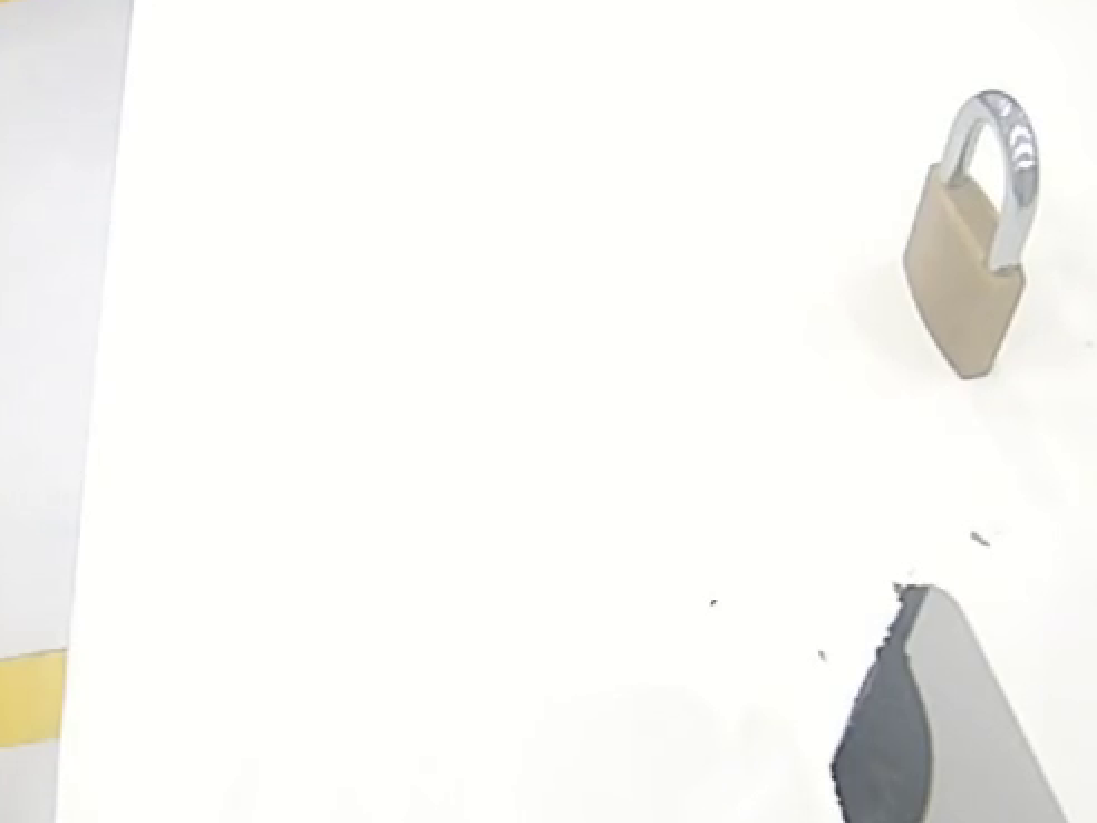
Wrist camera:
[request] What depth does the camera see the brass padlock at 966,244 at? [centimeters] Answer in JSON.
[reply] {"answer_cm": 25.7}
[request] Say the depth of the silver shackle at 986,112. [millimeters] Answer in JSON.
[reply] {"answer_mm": 241}
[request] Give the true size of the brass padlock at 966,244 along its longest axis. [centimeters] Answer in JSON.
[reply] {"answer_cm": 6.4}
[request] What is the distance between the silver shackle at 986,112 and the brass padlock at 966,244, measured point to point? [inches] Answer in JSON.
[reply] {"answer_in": 1.2}
